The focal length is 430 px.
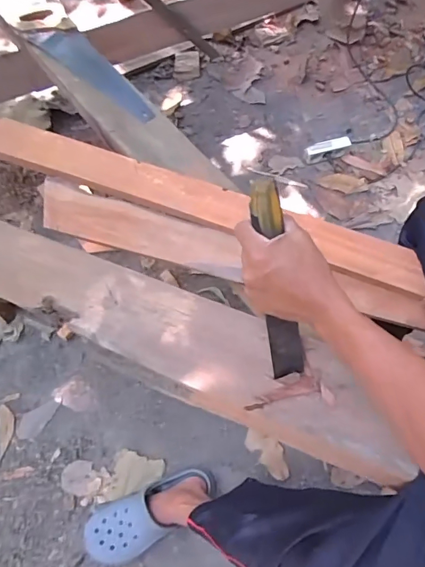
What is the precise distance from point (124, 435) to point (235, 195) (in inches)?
26.32

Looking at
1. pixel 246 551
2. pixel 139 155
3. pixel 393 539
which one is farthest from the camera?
pixel 139 155

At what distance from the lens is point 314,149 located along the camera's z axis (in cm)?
133.4

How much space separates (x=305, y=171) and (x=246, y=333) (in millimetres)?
976

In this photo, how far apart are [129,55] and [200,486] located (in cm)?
116.0

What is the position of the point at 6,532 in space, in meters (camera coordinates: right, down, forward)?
(-0.429, 0.520, 1.021)

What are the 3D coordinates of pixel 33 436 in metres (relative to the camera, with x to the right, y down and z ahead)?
(-0.413, 0.352, 1.097)

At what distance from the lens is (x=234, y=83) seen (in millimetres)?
1582

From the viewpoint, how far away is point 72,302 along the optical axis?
1.872 feet

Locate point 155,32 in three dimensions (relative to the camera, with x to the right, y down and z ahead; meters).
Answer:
(-0.168, -0.743, 1.208)

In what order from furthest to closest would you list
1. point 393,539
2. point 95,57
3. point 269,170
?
point 269,170 > point 95,57 > point 393,539

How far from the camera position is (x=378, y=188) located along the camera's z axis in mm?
1316

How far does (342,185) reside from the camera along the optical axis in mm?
1332

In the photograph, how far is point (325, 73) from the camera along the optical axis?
5.081 feet

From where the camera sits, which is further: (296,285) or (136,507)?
(136,507)

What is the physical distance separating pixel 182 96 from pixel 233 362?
1.33m

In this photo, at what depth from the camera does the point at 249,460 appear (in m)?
1.04

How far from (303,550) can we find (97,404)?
2.219ft

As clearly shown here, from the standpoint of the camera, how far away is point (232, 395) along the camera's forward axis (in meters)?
0.50

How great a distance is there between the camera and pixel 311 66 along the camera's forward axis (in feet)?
5.10

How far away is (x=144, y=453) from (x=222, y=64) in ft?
4.54

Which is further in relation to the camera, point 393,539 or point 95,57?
point 95,57

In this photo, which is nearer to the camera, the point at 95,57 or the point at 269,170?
the point at 95,57
